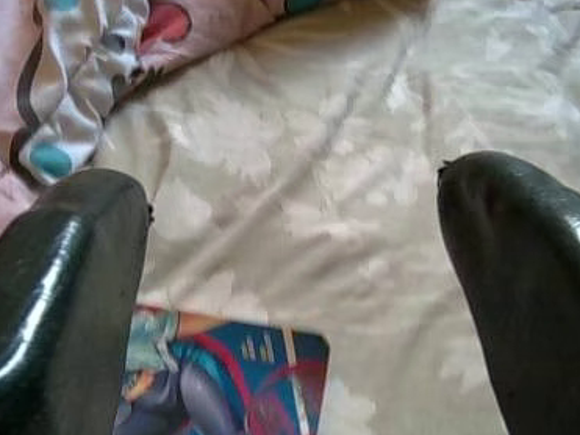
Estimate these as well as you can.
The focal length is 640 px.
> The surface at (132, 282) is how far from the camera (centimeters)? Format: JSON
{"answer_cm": 9.2}
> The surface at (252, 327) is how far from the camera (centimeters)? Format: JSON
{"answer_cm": 35.7}
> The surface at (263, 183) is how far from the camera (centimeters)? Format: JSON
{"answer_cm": 45.3}
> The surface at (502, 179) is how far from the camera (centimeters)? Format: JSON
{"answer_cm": 8.1}
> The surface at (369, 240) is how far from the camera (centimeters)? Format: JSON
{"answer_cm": 42.6}
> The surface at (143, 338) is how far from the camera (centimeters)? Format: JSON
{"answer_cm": 35.5}
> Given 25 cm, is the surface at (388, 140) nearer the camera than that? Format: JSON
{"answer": false}
